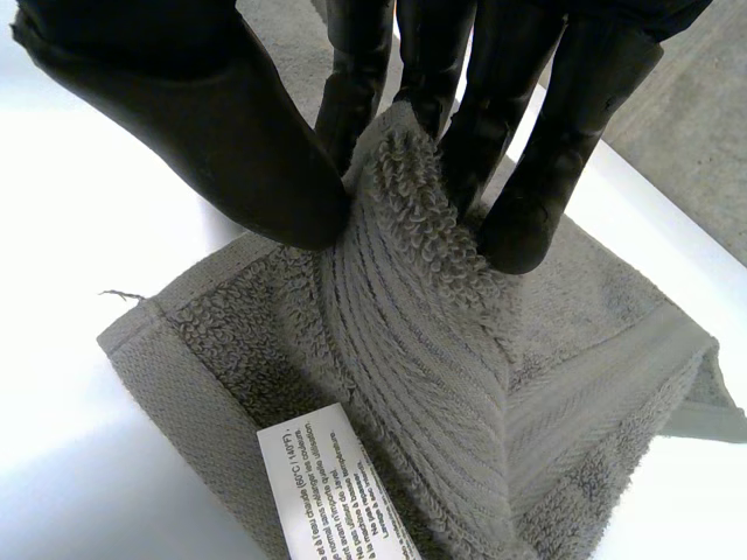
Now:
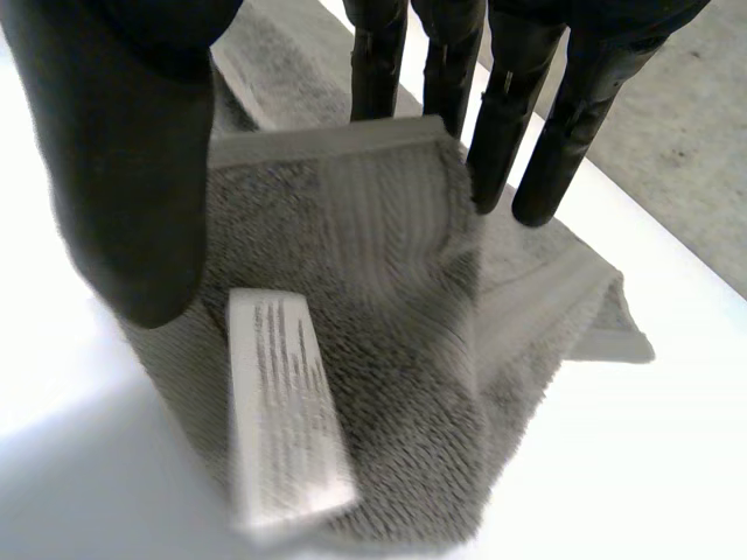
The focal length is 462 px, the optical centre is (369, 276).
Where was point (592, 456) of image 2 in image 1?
[675, 539]
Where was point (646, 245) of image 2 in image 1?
[740, 302]
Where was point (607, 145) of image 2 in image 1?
[698, 191]
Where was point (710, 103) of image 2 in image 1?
out of view
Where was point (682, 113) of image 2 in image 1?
out of view
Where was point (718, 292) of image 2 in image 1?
out of view
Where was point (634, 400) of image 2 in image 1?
[725, 479]
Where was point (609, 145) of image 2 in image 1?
[700, 191]
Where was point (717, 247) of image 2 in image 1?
out of view
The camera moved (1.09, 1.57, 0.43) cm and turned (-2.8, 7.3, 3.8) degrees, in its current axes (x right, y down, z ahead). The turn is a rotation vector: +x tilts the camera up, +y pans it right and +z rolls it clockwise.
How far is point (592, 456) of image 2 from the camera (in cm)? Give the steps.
Match in image 1: (675, 539)
Lens distortion: small
Without the rotation = (675, 539) rotated by (2.8, -7.3, -3.8) degrees = (605, 476)
Disparity in y = 476 - 456 = 20 px
Pixels from centre = 476 - 276 = 200 px
Depth = (focal length × move down - pixels from centre × move ahead) / disparity = (462 × 1.57 - 200 × 0.43) / 20 = (725.34 - 86) / 20 = 639.34 / 20 = 32.0 cm
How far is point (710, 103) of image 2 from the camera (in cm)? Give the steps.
Match in image 1: out of view, so can't triangulate
Depth by eye ≈ 55.9 cm
